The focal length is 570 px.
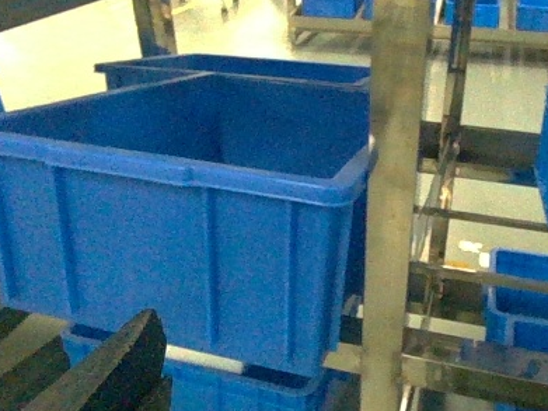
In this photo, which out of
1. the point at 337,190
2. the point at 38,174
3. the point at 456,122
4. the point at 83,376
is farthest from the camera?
the point at 456,122

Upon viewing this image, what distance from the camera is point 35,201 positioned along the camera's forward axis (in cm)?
50.3

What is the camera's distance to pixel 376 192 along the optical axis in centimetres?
43.7

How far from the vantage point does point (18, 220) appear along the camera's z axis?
1.708 feet

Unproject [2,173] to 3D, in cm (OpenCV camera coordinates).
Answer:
(-22.3, -2.7, 50.6)

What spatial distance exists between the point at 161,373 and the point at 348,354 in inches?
17.76

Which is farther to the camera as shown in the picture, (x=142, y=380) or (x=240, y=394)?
(x=240, y=394)

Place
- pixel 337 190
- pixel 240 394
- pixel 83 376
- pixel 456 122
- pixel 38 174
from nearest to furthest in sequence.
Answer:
pixel 83 376 < pixel 337 190 < pixel 38 174 < pixel 240 394 < pixel 456 122

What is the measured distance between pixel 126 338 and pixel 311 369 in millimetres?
394

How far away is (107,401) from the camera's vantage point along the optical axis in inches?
3.34

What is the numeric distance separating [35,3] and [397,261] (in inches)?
33.95

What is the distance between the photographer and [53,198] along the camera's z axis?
487 mm

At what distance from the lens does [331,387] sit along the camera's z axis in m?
0.915

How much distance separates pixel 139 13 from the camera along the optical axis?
1324mm

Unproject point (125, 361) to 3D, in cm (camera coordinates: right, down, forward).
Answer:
(-2.2, 2.3, 8.8)

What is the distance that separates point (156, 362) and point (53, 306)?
19.08 inches

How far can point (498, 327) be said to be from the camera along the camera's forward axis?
39.67 inches

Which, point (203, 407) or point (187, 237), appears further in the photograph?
point (203, 407)

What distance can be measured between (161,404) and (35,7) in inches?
42.54

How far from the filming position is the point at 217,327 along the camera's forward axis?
18.95 inches

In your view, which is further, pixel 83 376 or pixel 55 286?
pixel 55 286

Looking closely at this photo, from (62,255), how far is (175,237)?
4.39 inches

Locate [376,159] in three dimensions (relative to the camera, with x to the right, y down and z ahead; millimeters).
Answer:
(78, -35, 424)
